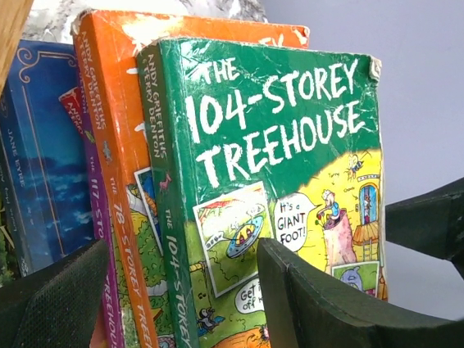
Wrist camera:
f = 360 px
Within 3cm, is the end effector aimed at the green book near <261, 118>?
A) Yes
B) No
B) No
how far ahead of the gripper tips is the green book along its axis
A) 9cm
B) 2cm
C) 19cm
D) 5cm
D) 5cm
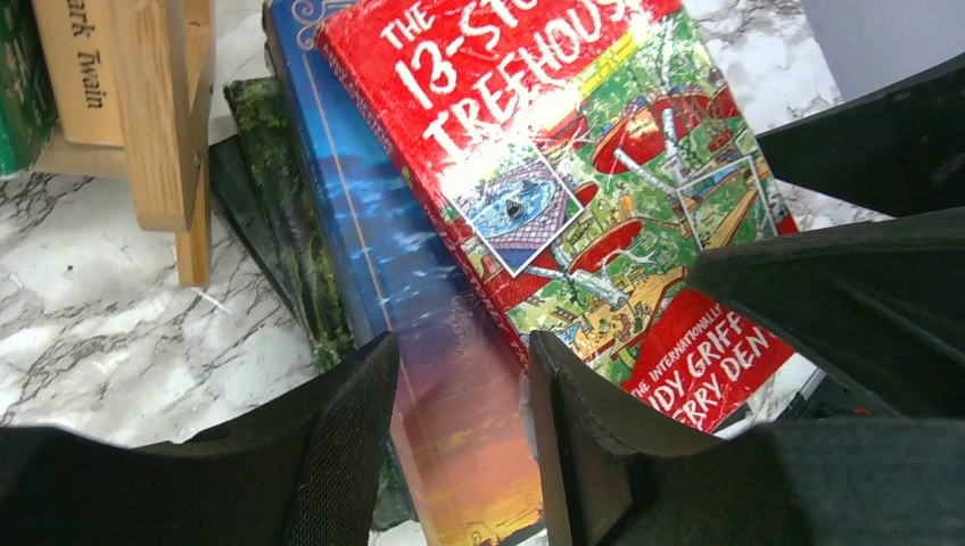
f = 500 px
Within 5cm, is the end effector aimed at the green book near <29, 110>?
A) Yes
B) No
B) No
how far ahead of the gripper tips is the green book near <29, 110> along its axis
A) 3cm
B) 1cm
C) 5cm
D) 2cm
A) 3cm
